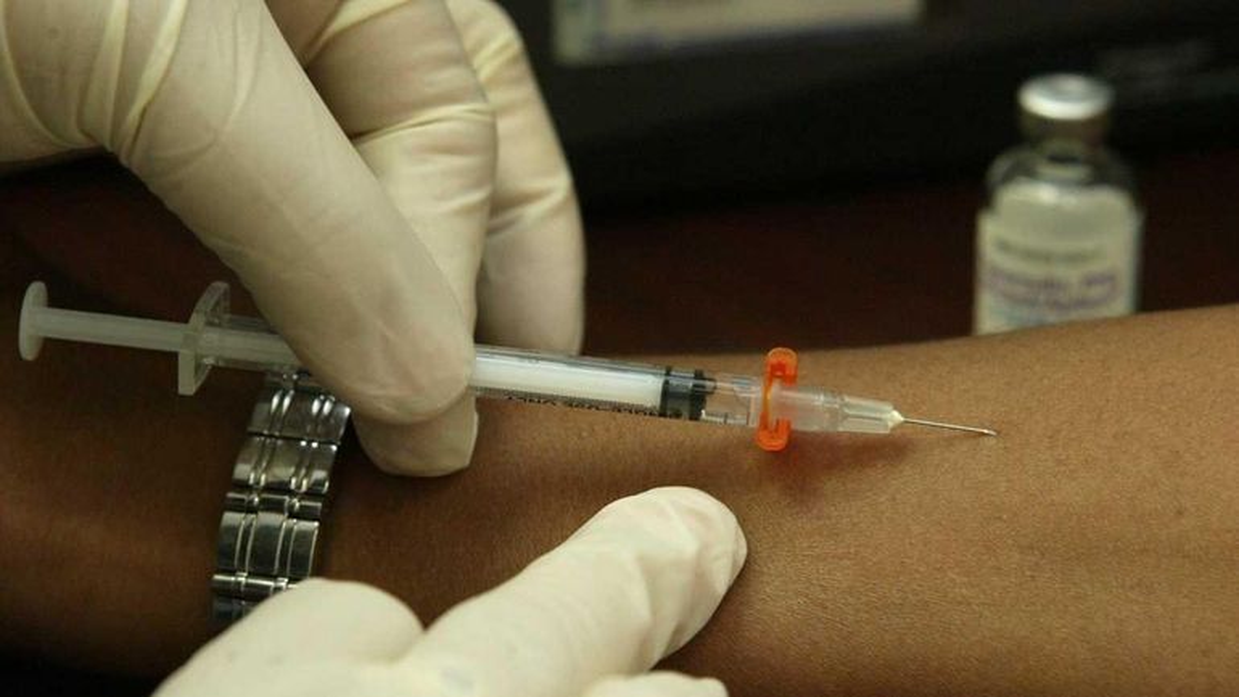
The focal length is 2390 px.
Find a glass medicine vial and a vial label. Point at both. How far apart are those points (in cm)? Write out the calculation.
Glass medicine vial: pixel (1057, 216), depth ≈ 38.5 cm
Vial label: pixel (1054, 271), depth ≈ 38.0 cm
Offset across the image ≈ 0.9 cm
Depth offset = 38.5 − 38.0 = 0.5 cm
Distance = √(offset across the image² + depth offset²) = √(0.9² + 0.5²) = 1.0 cm
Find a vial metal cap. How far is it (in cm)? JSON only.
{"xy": [1066, 97], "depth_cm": 38.2}
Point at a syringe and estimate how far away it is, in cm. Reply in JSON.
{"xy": [501, 371], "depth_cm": 30.6}
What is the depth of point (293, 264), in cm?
29.7
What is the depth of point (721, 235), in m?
0.417
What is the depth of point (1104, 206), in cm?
38.7
